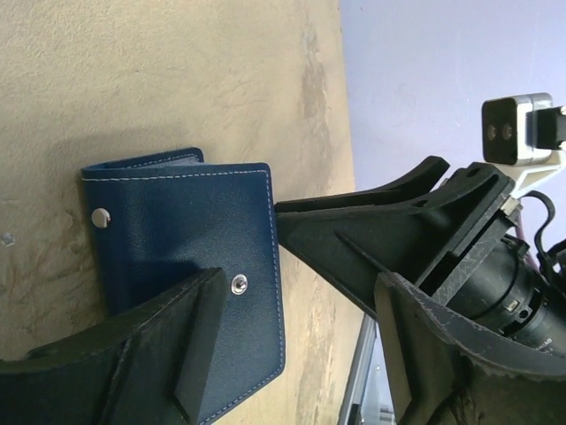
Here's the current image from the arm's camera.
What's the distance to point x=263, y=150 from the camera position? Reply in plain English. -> The depth of point x=263, y=150 is 271 mm.
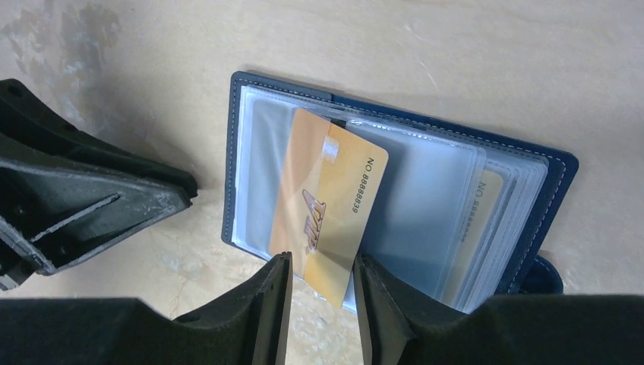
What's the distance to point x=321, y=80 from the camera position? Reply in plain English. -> The depth of point x=321, y=80 is 157 mm.
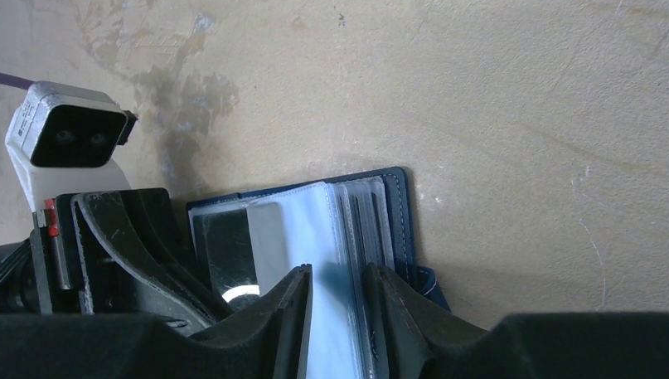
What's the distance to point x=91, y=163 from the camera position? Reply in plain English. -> The depth of point x=91, y=163 is 223 mm.
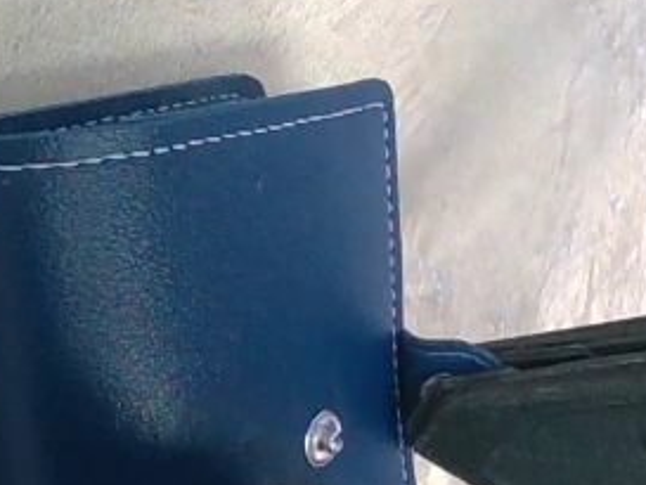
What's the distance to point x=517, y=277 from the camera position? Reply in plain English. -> The depth of point x=517, y=277 is 285 mm.
